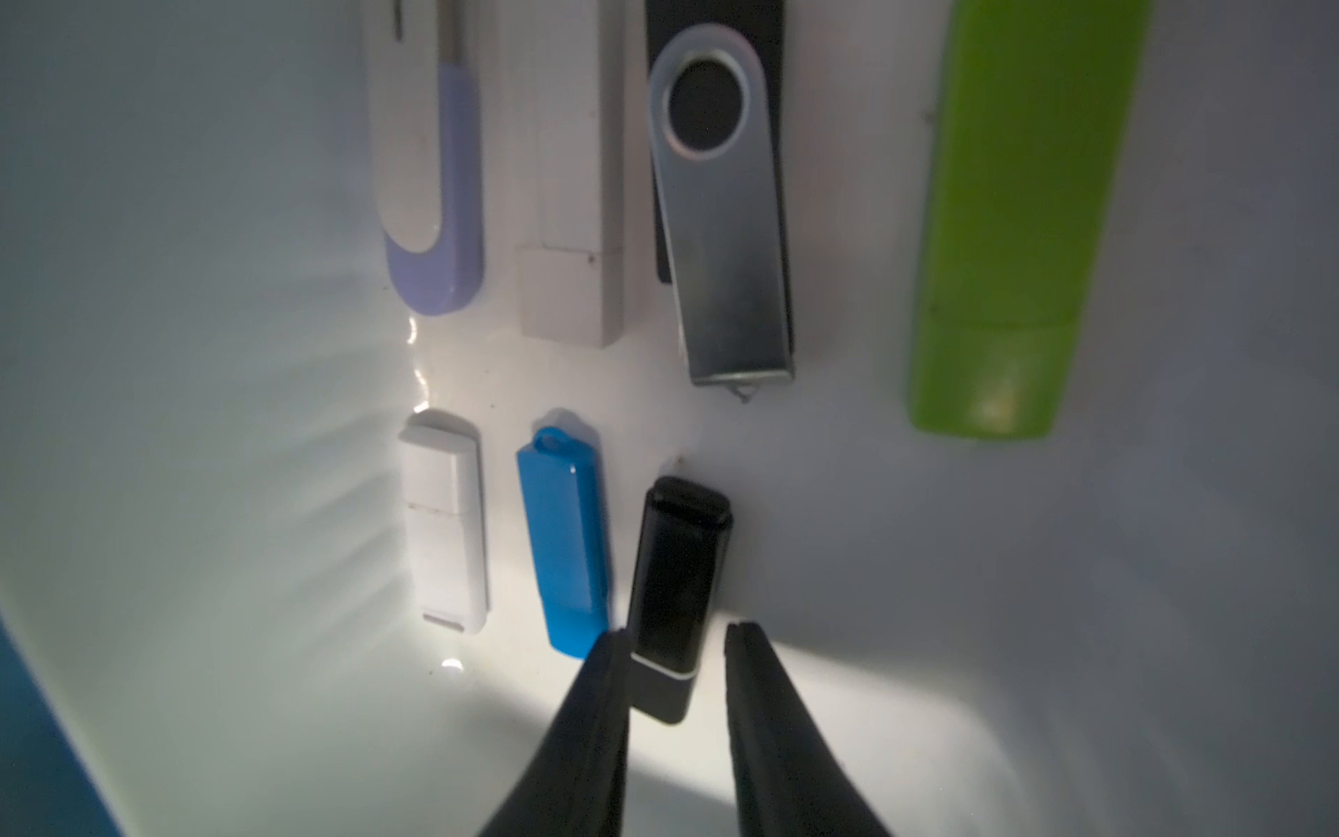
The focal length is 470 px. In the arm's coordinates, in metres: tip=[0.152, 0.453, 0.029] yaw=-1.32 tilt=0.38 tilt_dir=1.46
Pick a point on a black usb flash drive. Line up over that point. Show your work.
Black usb flash drive: pixel (678, 573)
Spot straight below the gripper: (676, 653)
Gap right in the picture ≈ 0.000 m
Gap up in the picture ≈ 0.020 m
Picture right, in the arm's axes = (cos(yaw), sin(yaw)) = (cos(-1.32), sin(-1.32)) = (0.248, -0.969)
Picture up, in the arm's axes = (-sin(yaw), cos(yaw)) = (0.969, 0.248)
Move = gap right * picture right + gap up * picture up = 0.000 * (0.248, -0.969) + 0.020 * (0.969, 0.248) = (0.019, 0.005) m
New position = tip + move = (0.152, 0.453) + (0.019, 0.005) = (0.171, 0.458) m
Length of the move = sqrt(0.019^2 + 0.005^2) = 0.01965 m
Lined up before moving (within 0.02 m)? 0.01965 < 0.02, so yes
